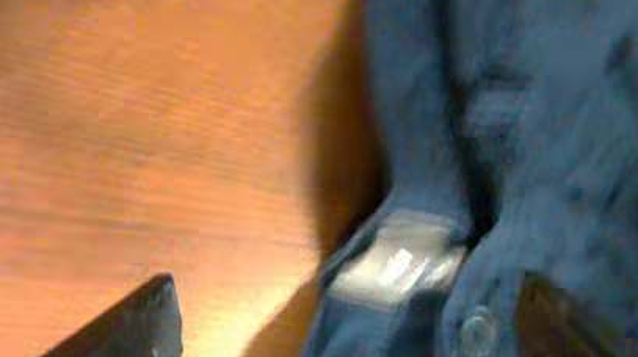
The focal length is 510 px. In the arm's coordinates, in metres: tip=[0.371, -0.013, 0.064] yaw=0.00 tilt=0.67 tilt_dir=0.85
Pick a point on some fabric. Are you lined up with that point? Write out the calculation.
Fabric: at (609, 41)
Where the gripper would land, going straight down: (236, 229)
Gap right in the image ≈ 0.171 m
Gap up in the image ≈ 0.075 m
Image right, in the arm's axes = (cos(yaw), sin(yaw)) = (cos(0.00), sin(0.00)) = (1.000, 0.000)
Image up, in the arm's axes = (-sin(yaw), cos(yaw)) = (0.000, 1.000)
Move = gap right × image right + gap up × image up = 0.171 × (1.000, 0.000) + 0.075 × (0.000, 1.000) = (0.171, 0.075) m
New position = tip + move = (0.371, -0.013) + (0.171, 0.075) = (0.542, 0.062) m
Distance to move = √(0.171² + 0.075²) = 0.187 m
Lined up (within 0.02 m)? 0.187 ≥ 0.02, so no
